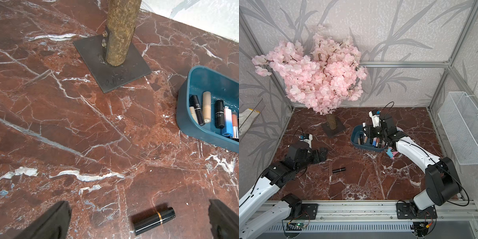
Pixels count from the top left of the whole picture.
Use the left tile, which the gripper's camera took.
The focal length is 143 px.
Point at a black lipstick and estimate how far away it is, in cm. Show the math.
Pixel: (154, 220)
Opposite edges: (134, 229), (174, 211)
Span in the image = sqrt((174 - 134)^2 + (229 - 211)^2) = 44 px
Actual span: about 7.6 cm
Distance from the camera = focal length * actual span / span in the image = 143 * 7.6 / 44 = 24.7 cm
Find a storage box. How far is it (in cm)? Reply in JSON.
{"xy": [184, 114], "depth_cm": 30.3}
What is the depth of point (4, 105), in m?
0.251
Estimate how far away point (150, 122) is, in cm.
32.9
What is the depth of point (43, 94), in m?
0.277
